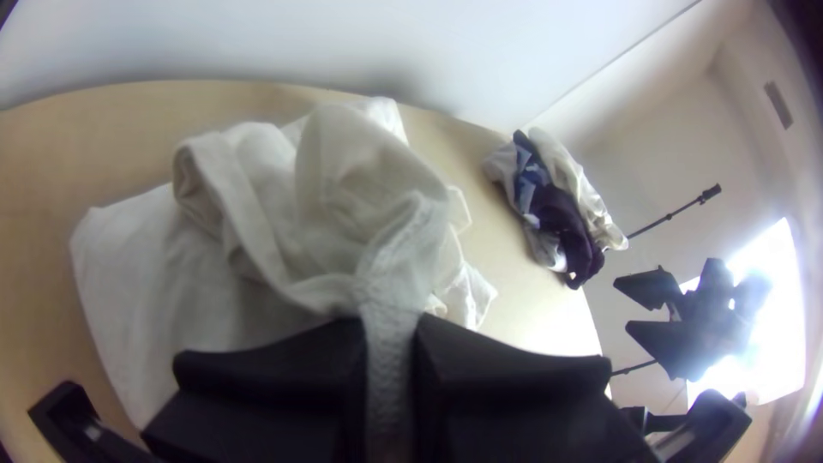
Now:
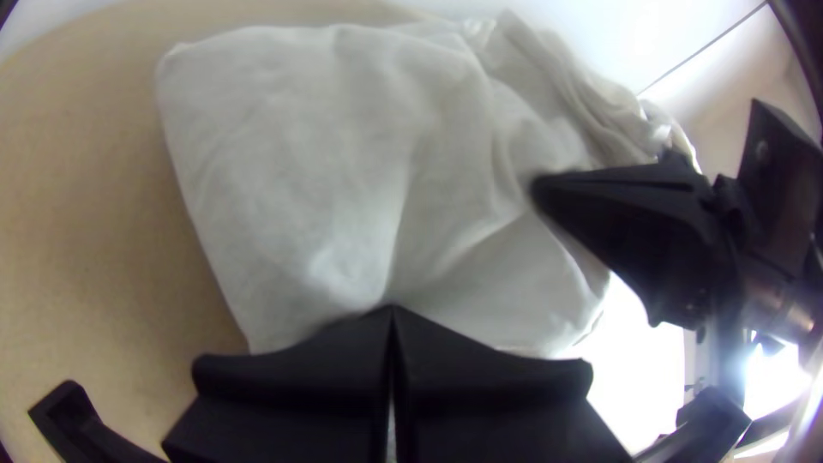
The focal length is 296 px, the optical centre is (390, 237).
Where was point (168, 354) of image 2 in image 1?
[157, 385]
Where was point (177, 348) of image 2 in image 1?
[161, 381]
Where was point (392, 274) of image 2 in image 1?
[277, 327]
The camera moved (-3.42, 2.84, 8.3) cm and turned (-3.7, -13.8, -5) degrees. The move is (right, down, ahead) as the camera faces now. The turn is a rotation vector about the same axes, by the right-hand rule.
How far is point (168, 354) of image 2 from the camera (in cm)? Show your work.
Match in image 1: (157, 385)
Lens distortion: too large to triangulate
Depth by eye ≈ 9.3 cm
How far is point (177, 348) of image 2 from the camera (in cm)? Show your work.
Match in image 1: (161, 381)
Lens distortion: too large to triangulate
Depth by eye ≈ 9.6 cm
